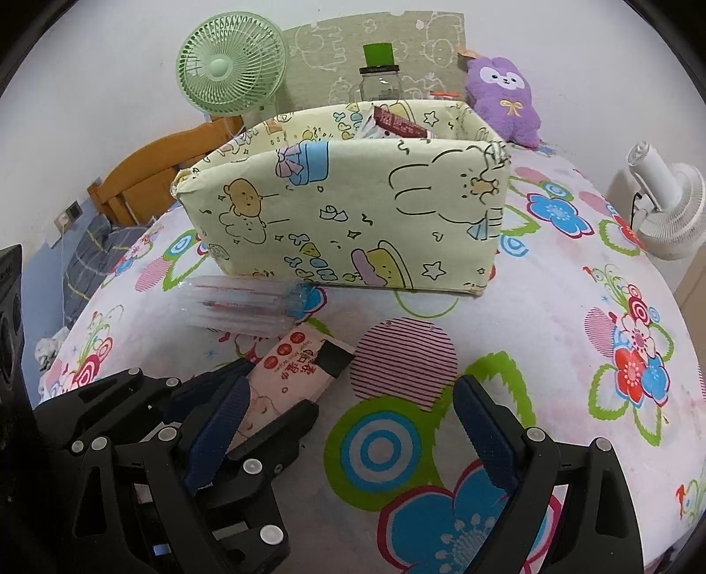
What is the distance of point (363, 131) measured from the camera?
0.15 metres

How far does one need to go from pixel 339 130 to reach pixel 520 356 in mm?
242

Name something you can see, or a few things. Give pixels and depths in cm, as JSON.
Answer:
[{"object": "red-brown packet", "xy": [397, 123], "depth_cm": 14.0}, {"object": "cloth", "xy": [573, 309], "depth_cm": 14.0}]

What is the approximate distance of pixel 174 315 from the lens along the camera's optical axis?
7.86 inches

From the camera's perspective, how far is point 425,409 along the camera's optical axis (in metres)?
0.12

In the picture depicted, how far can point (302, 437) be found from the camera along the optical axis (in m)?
0.12

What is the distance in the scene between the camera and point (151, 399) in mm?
95

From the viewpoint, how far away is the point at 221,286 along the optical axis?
175 mm

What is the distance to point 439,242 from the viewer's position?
5.25 inches

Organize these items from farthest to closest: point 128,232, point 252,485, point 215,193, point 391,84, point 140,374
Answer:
point 128,232, point 391,84, point 215,193, point 140,374, point 252,485

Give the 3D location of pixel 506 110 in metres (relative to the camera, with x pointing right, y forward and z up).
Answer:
(0.271, 0.326, 0.334)

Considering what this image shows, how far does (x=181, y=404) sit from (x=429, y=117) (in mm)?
278

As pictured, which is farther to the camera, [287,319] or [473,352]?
[287,319]

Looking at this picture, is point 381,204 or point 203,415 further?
point 381,204

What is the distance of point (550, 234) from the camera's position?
0.627 ft

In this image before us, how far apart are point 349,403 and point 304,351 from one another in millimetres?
36

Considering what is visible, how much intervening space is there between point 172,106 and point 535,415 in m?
0.97

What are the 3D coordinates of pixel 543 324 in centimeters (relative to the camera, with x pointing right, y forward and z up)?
(12.0, 13.8, -1.4)
